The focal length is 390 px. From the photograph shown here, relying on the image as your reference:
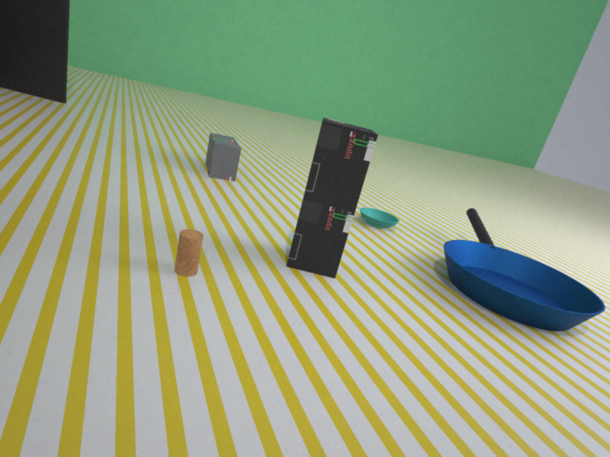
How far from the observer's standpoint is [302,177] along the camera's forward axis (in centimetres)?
111.9

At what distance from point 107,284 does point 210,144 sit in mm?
581

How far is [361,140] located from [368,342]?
0.238 m

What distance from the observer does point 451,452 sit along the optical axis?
301 millimetres

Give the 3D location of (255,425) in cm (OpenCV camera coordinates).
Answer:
(-3.6, 14.2, 28.1)

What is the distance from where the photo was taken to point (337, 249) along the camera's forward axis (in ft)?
1.725

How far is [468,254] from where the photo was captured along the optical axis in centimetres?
72.0

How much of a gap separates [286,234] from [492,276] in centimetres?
37.5

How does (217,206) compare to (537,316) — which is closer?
(537,316)

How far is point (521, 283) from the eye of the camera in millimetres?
697

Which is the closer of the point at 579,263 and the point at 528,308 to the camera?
the point at 528,308

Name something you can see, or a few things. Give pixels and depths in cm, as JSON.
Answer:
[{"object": "box", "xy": [331, 196], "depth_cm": 50.3}, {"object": "cylinder", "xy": [188, 252], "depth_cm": 44.0}, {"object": "pan", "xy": [518, 282], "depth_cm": 70.1}]

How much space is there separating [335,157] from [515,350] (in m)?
0.322

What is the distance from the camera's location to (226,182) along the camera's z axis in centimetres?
87.0

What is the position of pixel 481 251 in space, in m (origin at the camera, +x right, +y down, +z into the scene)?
(0.331, 0.044, 0.730)

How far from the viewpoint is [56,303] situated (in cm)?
35.2

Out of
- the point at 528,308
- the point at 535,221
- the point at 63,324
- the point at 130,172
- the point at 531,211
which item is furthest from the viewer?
the point at 531,211

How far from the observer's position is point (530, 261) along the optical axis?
71.3 centimetres
